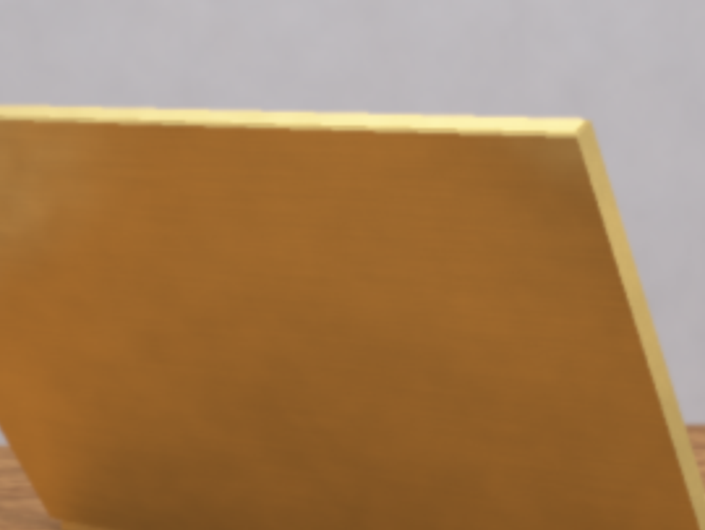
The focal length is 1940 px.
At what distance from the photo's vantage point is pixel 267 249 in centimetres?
60.9

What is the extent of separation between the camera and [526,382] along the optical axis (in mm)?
579

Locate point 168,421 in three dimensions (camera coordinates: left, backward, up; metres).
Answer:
(0.066, -0.703, -0.056)

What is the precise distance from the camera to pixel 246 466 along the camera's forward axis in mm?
692

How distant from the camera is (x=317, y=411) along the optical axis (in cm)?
64.8

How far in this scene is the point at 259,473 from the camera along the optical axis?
0.69m

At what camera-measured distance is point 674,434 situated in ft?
1.84

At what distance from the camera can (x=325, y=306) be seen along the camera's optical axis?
611 mm

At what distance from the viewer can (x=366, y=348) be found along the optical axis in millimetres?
612
